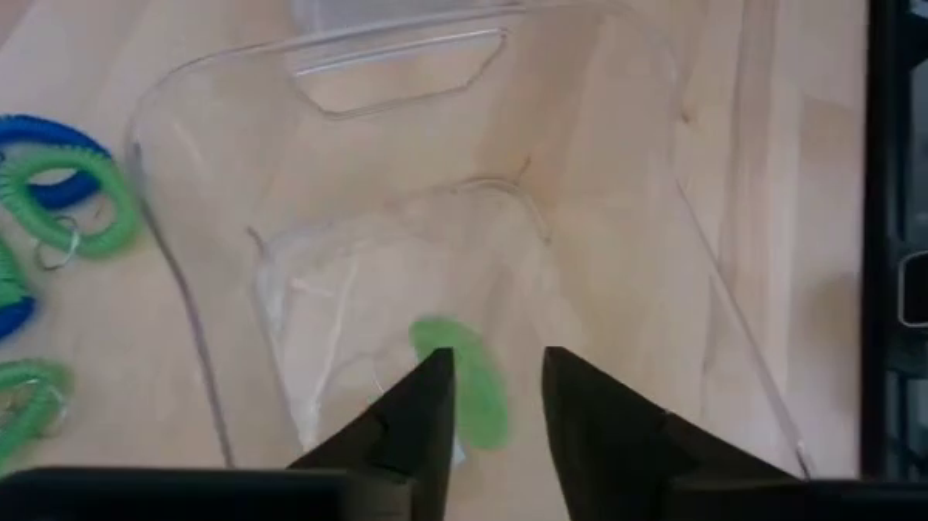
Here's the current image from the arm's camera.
fingertip plane to the blue keychain at (19, 129)	5.3 inches
Cam-frame end effector up/down to face the green coil at (42, 160)	up
left/right shift for the blue keychain at (19, 129)	7.8 inches to the left
the green coil at (42, 160) forward offset from fingertips along the approach axis	4.6 inches
Camera frame vertical offset sign from the gripper's centerline for the blue keychain at (19, 129)	up
